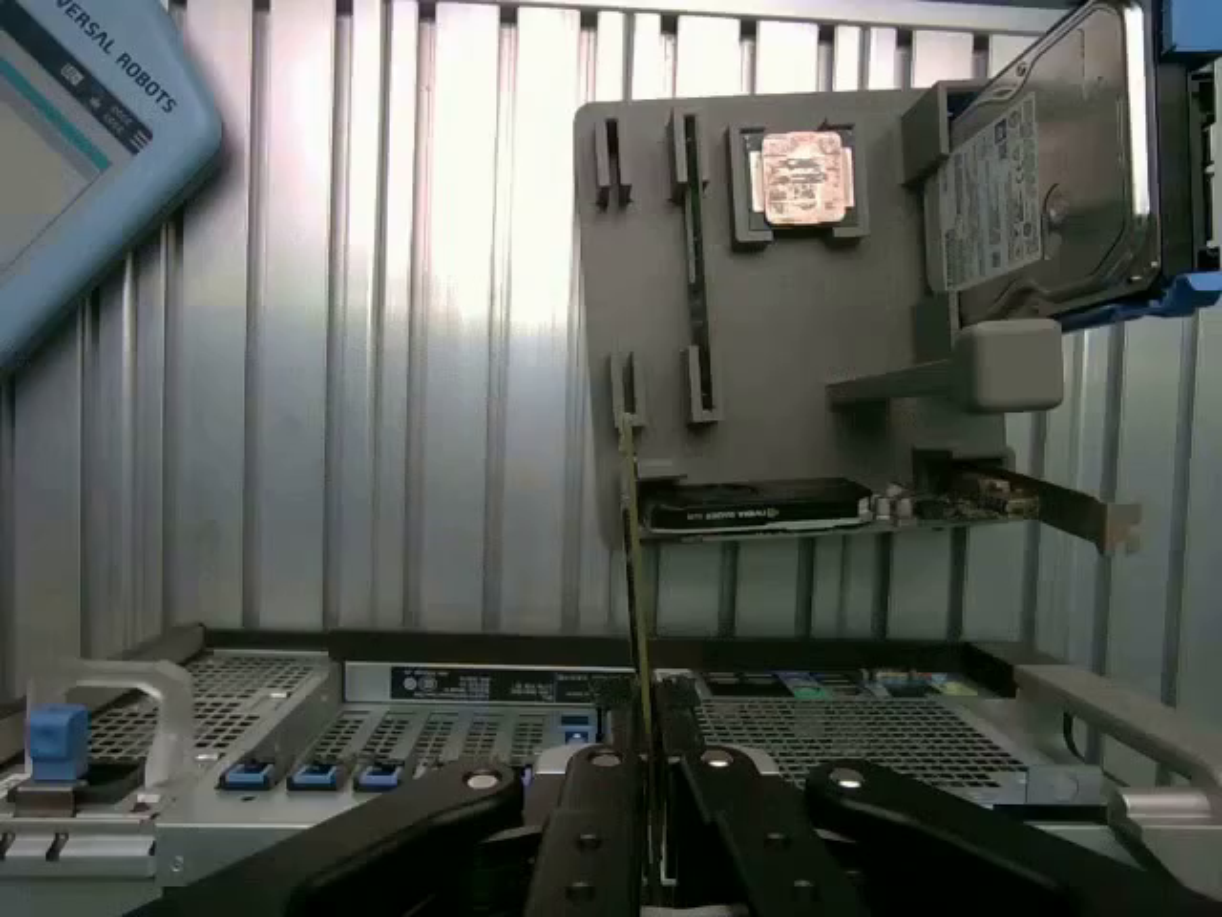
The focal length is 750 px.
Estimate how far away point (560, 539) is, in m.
0.374
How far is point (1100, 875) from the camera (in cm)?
7.9
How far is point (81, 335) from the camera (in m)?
0.360
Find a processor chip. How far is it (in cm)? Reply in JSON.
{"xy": [804, 161], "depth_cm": 35.3}
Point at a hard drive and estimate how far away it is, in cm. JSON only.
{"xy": [1041, 211], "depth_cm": 27.2}
